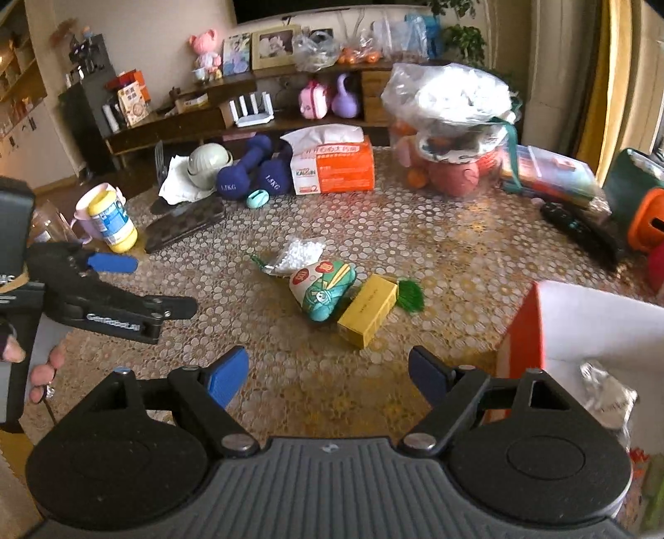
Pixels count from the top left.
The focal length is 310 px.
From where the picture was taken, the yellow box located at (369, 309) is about 0.306 metres away.
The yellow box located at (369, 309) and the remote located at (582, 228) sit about 0.380 metres from each other.
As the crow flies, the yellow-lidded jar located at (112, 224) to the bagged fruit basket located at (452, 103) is 0.555 metres.
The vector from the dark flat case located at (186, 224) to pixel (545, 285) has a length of 0.487 metres.
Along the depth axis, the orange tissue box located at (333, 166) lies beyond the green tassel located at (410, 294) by 0.116 metres.
